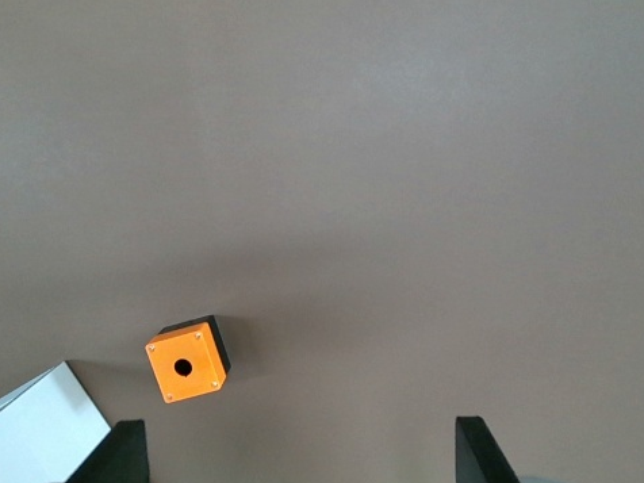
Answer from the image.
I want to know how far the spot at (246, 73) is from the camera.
Approximately 24.6 inches.
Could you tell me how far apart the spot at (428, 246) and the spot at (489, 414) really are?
Approximately 9.6 inches.
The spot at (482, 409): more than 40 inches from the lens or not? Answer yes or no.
No.
